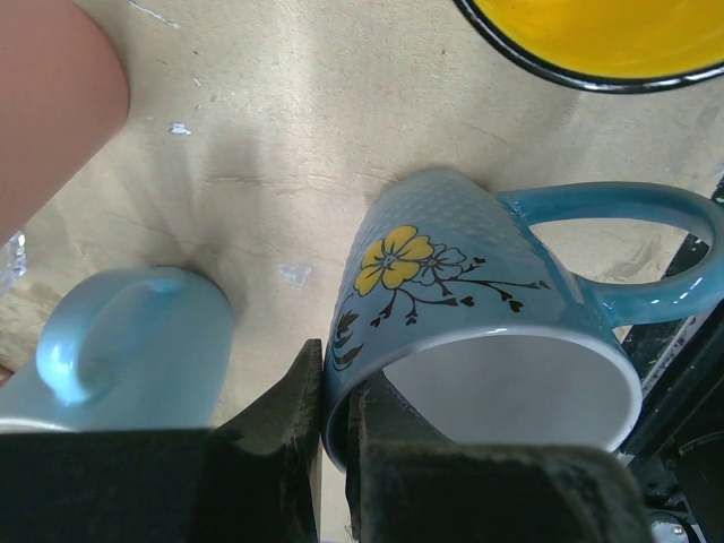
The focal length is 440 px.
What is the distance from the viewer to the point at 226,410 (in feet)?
1.023

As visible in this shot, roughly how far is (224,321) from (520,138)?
0.168m

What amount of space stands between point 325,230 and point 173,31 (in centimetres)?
10.0

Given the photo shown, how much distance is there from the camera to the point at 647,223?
194mm

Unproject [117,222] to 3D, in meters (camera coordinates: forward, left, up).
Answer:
(0.219, 0.126, 0.027)

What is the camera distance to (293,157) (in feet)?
0.622

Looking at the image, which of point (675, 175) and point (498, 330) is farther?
point (675, 175)

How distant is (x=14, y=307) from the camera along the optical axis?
0.869ft

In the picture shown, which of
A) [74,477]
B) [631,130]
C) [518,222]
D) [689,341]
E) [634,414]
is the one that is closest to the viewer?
[74,477]

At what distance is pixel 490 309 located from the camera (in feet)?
0.306

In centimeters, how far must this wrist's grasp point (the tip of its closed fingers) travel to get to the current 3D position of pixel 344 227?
7.7

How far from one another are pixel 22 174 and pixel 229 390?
0.677 ft

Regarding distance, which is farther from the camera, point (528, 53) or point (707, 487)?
point (707, 487)

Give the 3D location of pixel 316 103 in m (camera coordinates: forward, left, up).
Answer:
(0.174, 0.020, 0.068)

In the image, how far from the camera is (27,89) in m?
0.124

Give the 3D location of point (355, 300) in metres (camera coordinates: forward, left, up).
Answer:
(0.120, 0.003, -0.007)

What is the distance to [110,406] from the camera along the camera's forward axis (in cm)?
15.6

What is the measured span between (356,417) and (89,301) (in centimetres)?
10.9

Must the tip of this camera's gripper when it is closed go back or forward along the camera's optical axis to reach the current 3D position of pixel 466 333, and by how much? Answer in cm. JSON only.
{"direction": "back", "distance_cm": 5.9}

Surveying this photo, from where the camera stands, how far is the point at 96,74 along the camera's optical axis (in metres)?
0.155

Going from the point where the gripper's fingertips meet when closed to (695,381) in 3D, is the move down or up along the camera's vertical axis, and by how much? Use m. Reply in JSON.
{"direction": "down", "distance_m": 0.036}

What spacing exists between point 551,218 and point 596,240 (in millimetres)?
68

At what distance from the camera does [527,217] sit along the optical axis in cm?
15.1

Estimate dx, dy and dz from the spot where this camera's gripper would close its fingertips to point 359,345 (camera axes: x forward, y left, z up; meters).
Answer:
(-0.044, -0.006, 0.008)

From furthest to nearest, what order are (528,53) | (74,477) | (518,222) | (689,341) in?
1. (689,341)
2. (518,222)
3. (528,53)
4. (74,477)

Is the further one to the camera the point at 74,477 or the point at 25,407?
the point at 25,407

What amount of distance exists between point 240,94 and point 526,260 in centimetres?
13.1
